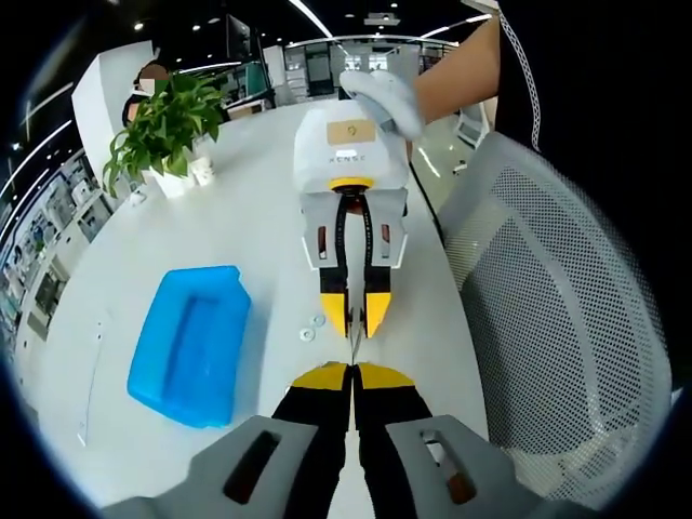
Input: How far into the scene is pixel [349, 89], counting from the camera?
Output: ~10.6 centimeters
Input: how far apart pixel [209, 174] and pixel [263, 381]
Output: ~54.6 centimeters
Input: Please verify whether the lens is less than 30 centimeters from pixel [431, 105]. True or false?
Output: True
Input: Which of pixel [209, 174] and pixel [263, 381] is at the greater distance from the camera?
Output: Pixel [209, 174]
Input: Compute the depth difference, pixel [282, 204] minus pixel [447, 217].
Output: ~6.7 centimeters
Input: What is the depth value of pixel [469, 196]?
Output: ~27.4 centimeters
